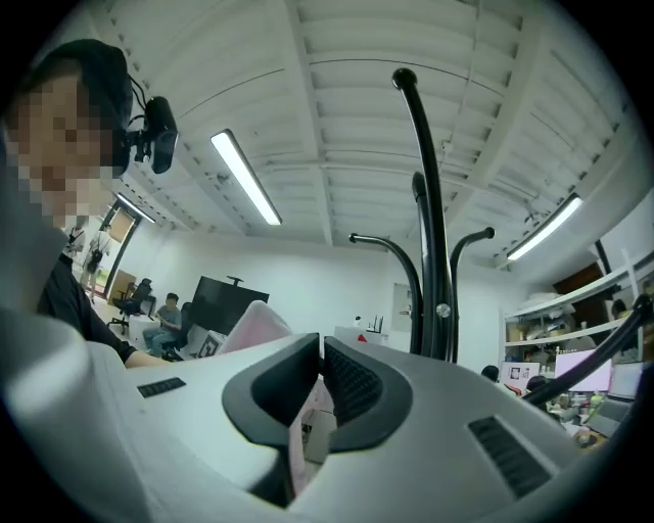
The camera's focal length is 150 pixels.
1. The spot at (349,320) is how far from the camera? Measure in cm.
It's about 187 centimeters away.
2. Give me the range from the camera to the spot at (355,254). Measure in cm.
227 centimeters, roughly.
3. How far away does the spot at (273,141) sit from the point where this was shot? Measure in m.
I'd say 1.21 meters.
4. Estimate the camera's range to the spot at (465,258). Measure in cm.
Its depth is about 196 centimeters.
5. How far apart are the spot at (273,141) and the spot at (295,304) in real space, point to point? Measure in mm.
The distance is about 1946 millimeters.
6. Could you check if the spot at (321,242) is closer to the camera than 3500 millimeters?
yes
